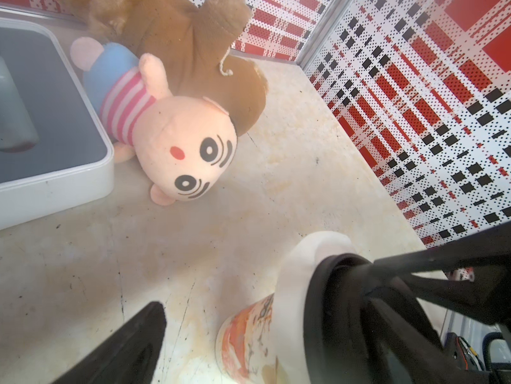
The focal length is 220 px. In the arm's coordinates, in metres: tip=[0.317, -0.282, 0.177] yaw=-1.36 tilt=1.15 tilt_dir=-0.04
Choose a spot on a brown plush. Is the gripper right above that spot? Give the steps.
Brown plush: pixel (184, 34)
Where the gripper would land: (183, 335)
Gap right in the image ≈ -0.081 m
Gap up in the image ≈ 0.272 m
Image right, in the arm's axes = (cos(yaw), sin(yaw)) = (cos(-1.36), sin(-1.36)) = (0.209, -0.978)
Image up, in the arm's axes = (-sin(yaw), cos(yaw)) = (0.978, 0.209)
Move = gap right * image right + gap up * image up = -0.081 * (0.209, -0.978) + 0.272 * (0.978, 0.209) = (0.249, 0.136) m
Target = tip + move = (0.317, -0.282) + (0.249, 0.136) = (0.566, -0.146) m
Length of the move = sqrt(0.249^2 + 0.136^2) = 0.284 m
Lined up (within 0.02 m)? 0.284 >= 0.02, so no
